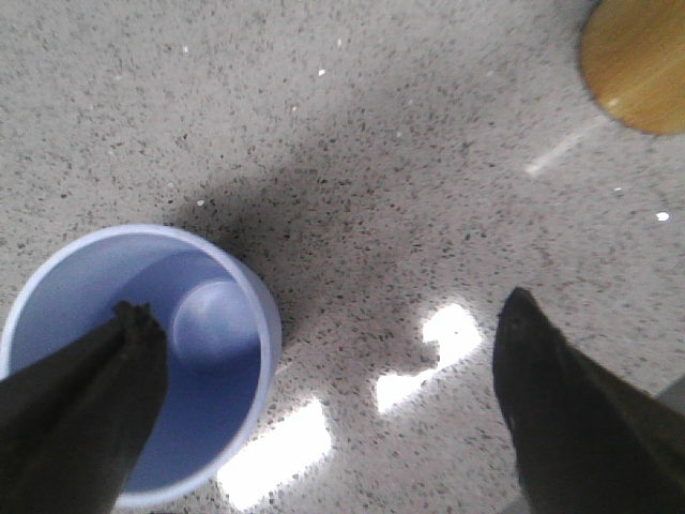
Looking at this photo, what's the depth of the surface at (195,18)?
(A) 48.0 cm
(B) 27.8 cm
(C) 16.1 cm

(B)

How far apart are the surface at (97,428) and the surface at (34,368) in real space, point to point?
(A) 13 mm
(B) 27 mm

(A)

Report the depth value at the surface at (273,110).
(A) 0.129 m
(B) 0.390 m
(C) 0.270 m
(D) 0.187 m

(C)

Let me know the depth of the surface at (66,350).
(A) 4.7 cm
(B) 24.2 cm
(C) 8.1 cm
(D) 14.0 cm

(C)

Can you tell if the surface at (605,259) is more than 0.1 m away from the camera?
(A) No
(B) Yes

(B)

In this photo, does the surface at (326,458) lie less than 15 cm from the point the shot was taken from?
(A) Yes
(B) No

(B)

